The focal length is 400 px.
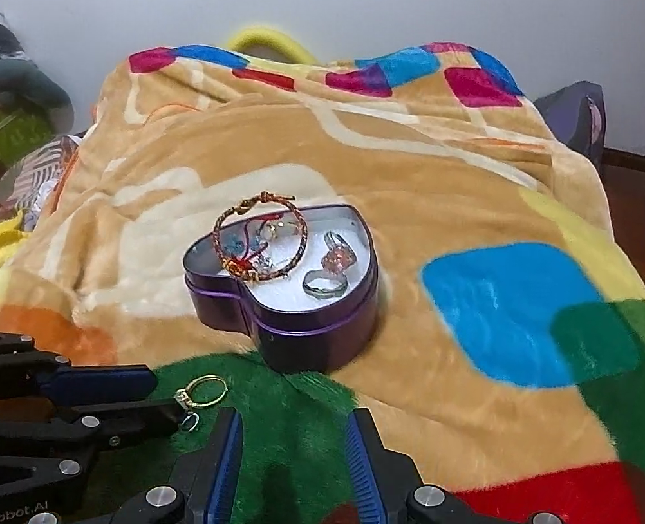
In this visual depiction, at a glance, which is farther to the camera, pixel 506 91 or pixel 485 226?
pixel 506 91

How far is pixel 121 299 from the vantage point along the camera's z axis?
0.741ft

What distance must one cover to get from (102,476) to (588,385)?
8.80 inches

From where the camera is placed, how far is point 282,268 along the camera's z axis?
0.205 metres

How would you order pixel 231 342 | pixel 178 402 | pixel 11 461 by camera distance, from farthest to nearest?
pixel 231 342, pixel 178 402, pixel 11 461

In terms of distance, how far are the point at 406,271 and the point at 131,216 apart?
8.75 inches

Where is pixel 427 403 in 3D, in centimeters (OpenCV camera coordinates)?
(4.4, 5.6, 15.1)

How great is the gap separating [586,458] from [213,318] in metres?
0.184

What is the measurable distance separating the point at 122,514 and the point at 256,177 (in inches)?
10.57

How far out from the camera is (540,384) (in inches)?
5.90

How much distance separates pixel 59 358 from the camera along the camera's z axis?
0.149m

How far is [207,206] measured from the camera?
0.297 metres

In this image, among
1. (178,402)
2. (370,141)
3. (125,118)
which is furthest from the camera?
(125,118)

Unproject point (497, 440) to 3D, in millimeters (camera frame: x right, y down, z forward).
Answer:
(69, 65, 130)

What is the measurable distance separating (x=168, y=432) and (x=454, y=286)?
15.9cm

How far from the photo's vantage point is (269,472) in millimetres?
136

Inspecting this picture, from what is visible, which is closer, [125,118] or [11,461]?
[11,461]

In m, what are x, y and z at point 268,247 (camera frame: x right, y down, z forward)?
(-0.030, -0.008, 0.219)

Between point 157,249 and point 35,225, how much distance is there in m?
0.501

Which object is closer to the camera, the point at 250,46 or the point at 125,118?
the point at 125,118

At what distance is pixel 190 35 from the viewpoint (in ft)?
4.102

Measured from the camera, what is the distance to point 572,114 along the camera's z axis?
1056 mm

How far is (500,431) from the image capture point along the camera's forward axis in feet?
0.439
